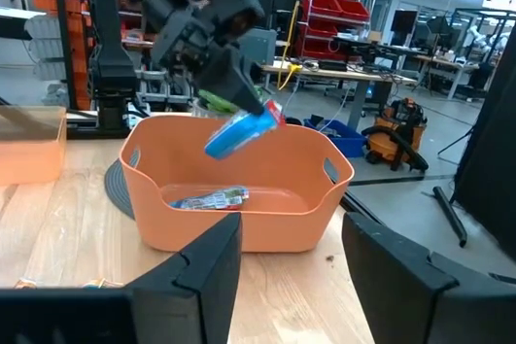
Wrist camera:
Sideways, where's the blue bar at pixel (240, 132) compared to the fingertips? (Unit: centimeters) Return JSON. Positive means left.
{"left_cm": 3.7}
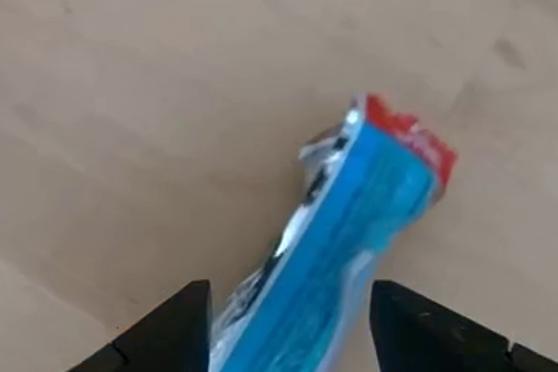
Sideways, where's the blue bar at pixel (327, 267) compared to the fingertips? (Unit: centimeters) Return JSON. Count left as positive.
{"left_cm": -0.5}
